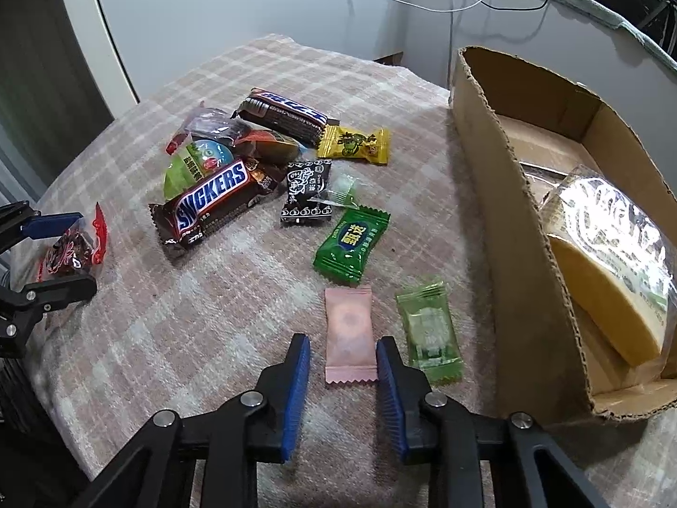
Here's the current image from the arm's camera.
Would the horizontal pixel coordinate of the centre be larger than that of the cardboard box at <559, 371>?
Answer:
no
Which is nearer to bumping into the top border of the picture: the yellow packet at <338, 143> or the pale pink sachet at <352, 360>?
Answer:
the yellow packet
